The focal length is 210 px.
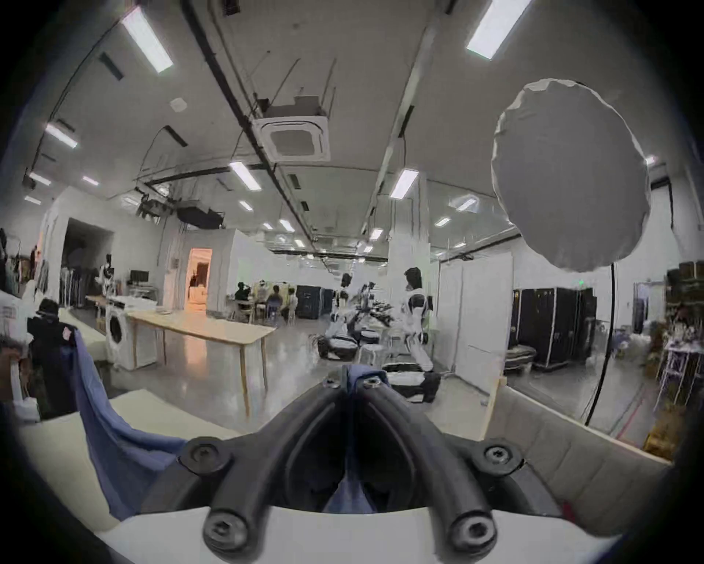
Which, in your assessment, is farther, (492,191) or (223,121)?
(492,191)

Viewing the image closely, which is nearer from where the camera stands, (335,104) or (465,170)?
(335,104)

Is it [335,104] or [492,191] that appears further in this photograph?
[492,191]

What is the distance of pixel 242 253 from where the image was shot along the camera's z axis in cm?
674.9

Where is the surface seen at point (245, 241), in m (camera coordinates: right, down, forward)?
(-3.912, -1.476, 6.900)

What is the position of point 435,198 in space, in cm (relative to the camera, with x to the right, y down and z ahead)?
(306.0, -304.3, 683.5)

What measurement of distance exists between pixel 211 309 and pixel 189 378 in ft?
16.232

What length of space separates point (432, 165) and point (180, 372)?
24.192 ft

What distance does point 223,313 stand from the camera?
234.28 inches

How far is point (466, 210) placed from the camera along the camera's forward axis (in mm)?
7061

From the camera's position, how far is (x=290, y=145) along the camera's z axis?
2560mm

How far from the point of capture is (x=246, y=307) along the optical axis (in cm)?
582.2

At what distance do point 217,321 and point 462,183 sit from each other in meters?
7.467

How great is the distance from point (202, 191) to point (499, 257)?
358.61 inches

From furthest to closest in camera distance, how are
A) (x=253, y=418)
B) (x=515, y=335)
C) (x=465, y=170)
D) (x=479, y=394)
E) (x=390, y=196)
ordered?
(x=465, y=170)
(x=390, y=196)
(x=515, y=335)
(x=479, y=394)
(x=253, y=418)

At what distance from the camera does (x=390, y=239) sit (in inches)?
233.83

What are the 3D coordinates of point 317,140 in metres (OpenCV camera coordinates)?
(-0.483, -1.986, 2.453)

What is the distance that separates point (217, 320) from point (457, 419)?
285.9cm

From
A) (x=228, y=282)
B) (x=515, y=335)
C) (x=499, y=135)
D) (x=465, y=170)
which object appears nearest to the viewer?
(x=499, y=135)

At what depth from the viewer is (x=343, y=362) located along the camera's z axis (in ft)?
11.211

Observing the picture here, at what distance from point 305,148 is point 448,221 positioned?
7.307 m

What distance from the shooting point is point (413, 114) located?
11.440 feet

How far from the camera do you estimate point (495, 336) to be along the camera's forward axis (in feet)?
6.779
